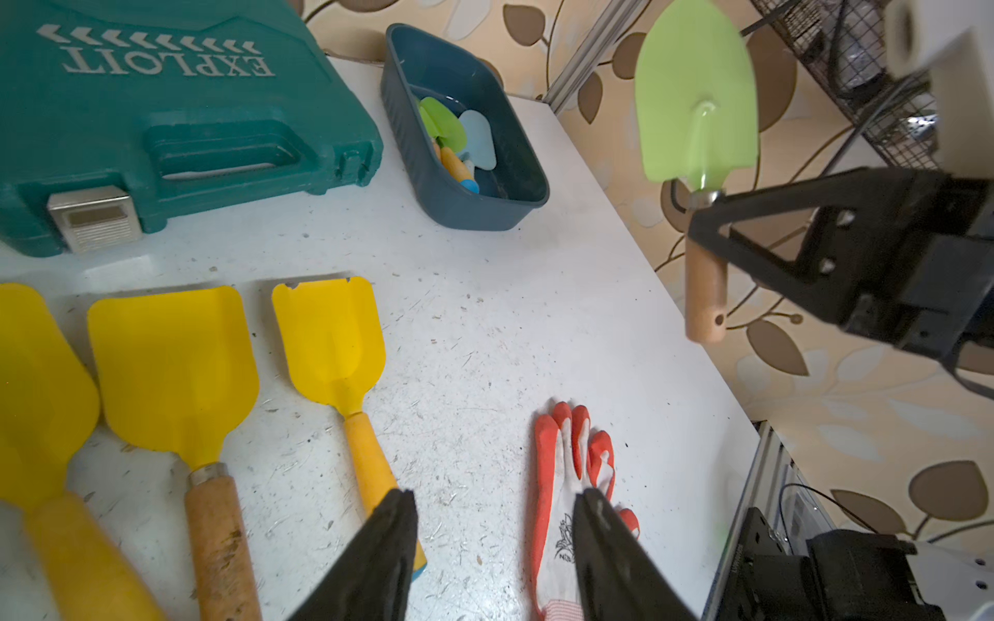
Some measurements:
What movement along the gripper's own three axes takes its tips to the yellow shovel seen at [108, 589] (mm)?
173 millimeters left / 86 millimeters down / 23 millimeters forward.
